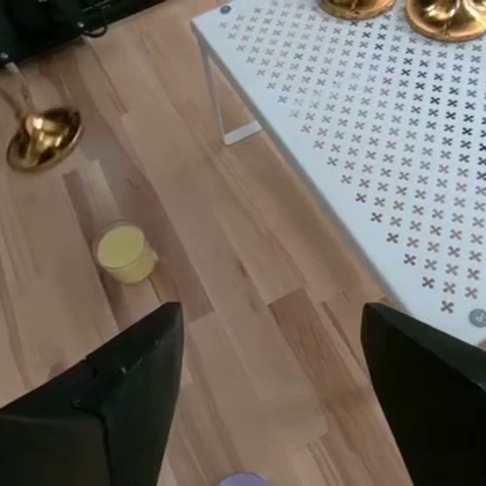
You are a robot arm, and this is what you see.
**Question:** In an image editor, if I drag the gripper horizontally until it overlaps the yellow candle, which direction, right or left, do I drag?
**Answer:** left

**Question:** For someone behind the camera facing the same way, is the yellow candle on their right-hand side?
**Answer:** no

